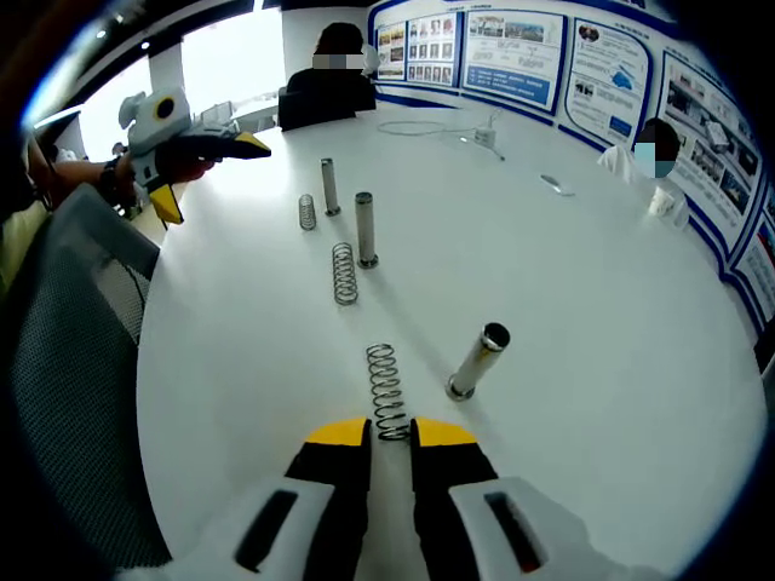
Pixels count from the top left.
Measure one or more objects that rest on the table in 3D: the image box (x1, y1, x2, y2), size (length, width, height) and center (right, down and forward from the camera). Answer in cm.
metal cylinder rod: [447, 323, 510, 401]; [1.2, 1.0, 5.8]; [3.9, 3.6, 10.9] cm

